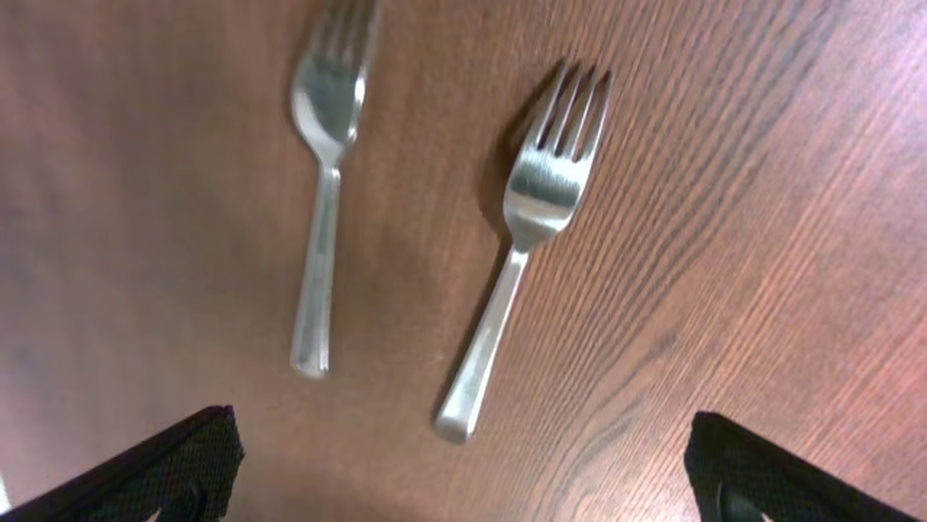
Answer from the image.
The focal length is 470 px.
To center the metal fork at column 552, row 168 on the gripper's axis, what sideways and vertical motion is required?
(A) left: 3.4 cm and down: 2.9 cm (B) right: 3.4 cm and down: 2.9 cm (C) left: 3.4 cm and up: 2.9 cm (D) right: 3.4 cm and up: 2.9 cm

(D) right: 3.4 cm and up: 2.9 cm

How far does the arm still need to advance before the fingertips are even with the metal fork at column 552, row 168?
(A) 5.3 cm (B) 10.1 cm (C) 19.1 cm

(B) 10.1 cm

